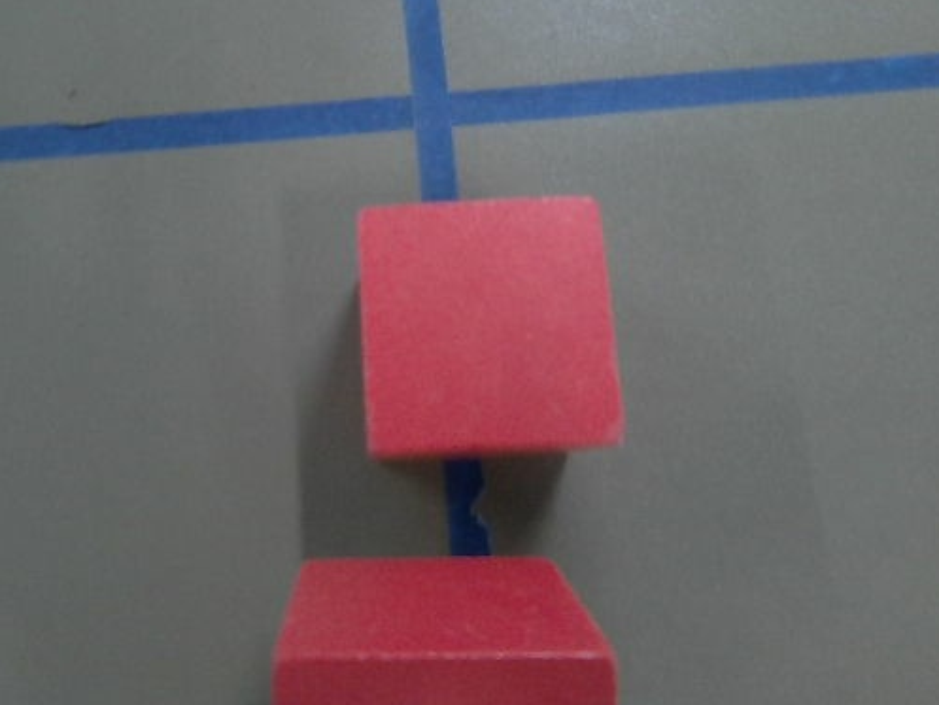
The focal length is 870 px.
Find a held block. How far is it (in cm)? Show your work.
Position in the image: (441, 647)
Opposite edges: (276, 645), (609, 645)
Size in the image = 609 − 276 = 333 px
Physical size ≈ 5.1 cm
Depth = focal length × physical size / size in the image = 870 × 5.1 / 333 = 13.3 cm
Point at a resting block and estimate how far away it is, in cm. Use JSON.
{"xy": [488, 326], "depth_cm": 17.4}
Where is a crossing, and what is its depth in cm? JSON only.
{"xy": [424, 114], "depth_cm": 23.8}
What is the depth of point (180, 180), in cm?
23.7
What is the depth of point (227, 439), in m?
0.221
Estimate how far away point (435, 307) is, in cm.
17.5
